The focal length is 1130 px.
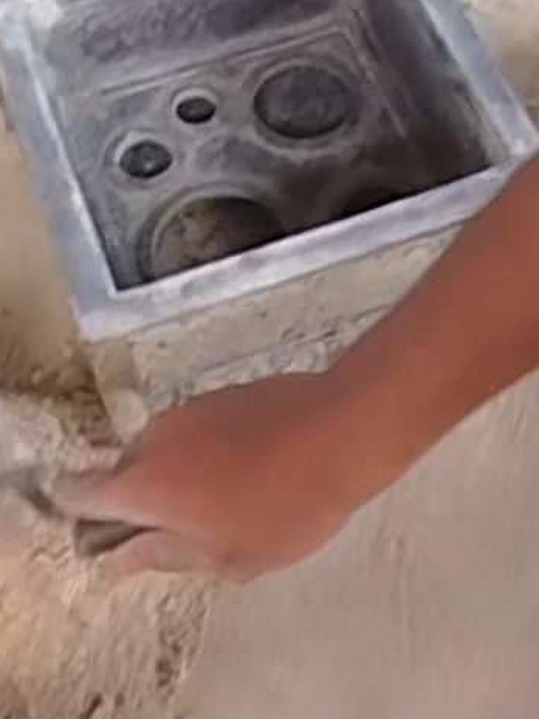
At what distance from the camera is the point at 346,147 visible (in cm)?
65.7

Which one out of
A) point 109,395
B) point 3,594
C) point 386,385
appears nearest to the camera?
point 386,385

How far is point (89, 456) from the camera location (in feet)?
2.016

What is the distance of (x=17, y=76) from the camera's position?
22.95 inches

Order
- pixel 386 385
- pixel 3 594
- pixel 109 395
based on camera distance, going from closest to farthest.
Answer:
1. pixel 386 385
2. pixel 3 594
3. pixel 109 395

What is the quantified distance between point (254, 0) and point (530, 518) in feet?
1.120

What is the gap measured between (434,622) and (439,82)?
11.09 inches

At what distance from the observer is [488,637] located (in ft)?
1.883

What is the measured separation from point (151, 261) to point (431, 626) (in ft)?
0.814

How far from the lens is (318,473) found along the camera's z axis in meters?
0.426

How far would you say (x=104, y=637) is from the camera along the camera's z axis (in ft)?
1.864

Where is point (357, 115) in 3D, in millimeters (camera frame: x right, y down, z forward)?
(53, -149, 682)

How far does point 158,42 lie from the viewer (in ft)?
2.191

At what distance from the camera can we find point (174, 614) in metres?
0.583

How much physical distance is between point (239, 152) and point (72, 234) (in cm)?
15.7

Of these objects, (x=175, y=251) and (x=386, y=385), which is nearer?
(x=386, y=385)

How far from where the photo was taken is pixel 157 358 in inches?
22.97

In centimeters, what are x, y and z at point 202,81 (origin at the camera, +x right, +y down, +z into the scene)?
(-4.1, -16.9, 68.4)

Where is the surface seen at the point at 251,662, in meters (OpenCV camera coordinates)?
(-0.008, 0.149, 0.578)

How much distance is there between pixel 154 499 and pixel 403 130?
31.9cm

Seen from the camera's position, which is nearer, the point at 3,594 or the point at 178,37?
the point at 3,594

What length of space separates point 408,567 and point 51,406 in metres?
0.209
